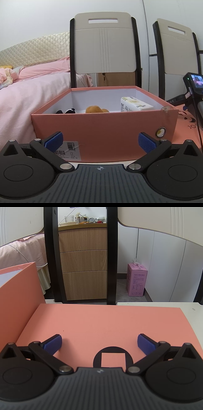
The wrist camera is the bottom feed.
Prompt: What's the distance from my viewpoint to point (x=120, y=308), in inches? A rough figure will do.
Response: Estimated at 9 inches.

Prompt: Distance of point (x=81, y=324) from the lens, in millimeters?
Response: 185 millimeters or so.

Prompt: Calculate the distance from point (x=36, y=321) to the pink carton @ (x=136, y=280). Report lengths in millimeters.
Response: roughly 878 millimeters

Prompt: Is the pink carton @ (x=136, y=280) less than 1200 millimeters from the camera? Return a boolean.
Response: true

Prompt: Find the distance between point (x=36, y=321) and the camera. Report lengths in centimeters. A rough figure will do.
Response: 19 centimeters.

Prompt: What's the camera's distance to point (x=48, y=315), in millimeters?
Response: Somewhere near 201 millimeters.

